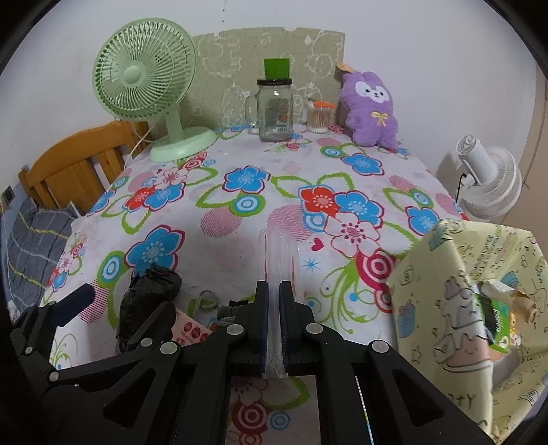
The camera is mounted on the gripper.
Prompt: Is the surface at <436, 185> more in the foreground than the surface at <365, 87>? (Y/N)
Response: Y

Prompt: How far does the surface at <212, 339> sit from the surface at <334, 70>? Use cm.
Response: 59.7

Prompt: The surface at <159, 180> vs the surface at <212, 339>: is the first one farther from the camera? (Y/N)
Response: Y

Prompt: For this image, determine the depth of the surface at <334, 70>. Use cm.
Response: 40.2

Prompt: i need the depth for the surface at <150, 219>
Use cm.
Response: 26.9

